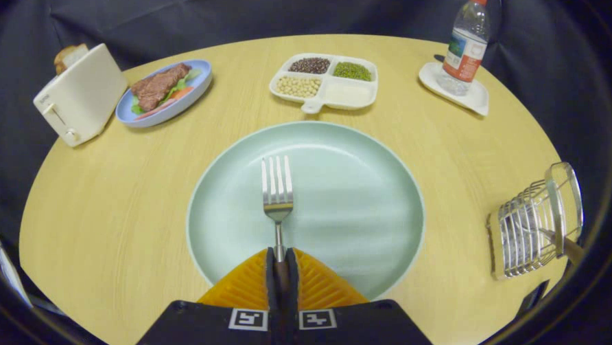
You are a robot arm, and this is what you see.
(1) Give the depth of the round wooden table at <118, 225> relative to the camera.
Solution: About 7.4 inches.
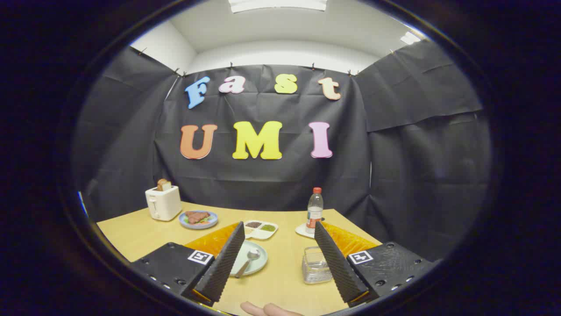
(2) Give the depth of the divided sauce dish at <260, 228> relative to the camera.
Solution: About 20.8 inches.
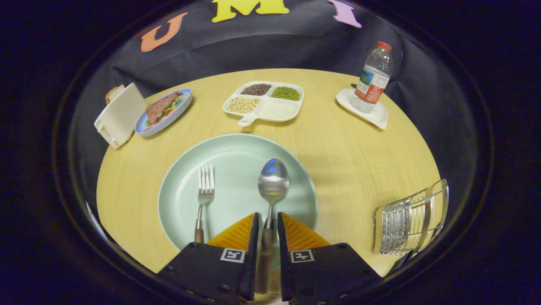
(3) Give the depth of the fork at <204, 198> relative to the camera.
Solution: About 5.8 inches.
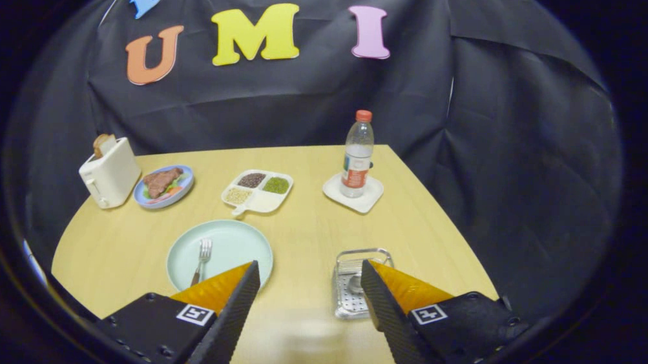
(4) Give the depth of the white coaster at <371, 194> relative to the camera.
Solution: About 20.7 inches.
